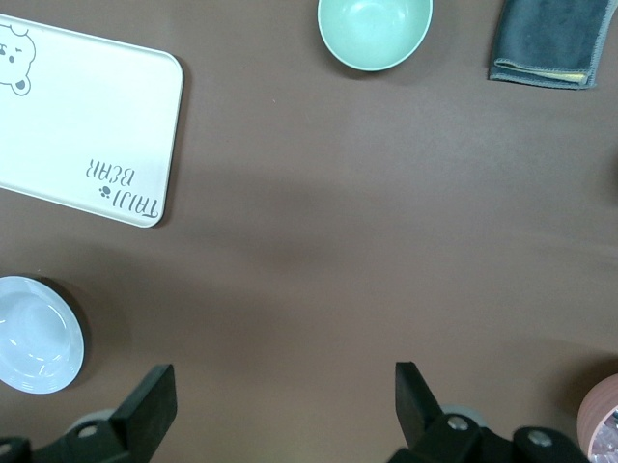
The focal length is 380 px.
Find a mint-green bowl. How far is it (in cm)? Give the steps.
Pixel: (374, 28)
Edge pixels: (321, 35), (425, 35)
Size in the image = 425 − 321 = 104 px
Actual size ≈ 12.5 cm
Depth = focal length × actual size / size in the image = 380 × 12.5 / 104 = 45.7 cm
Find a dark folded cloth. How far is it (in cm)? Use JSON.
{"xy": [550, 40], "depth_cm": 45.0}
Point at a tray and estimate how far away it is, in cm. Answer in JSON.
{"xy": [83, 125], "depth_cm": 58.5}
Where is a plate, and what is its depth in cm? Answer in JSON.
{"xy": [34, 335], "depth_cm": 66.3}
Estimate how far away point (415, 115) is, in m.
0.505
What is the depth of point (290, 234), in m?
0.567
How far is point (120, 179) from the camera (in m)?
0.592
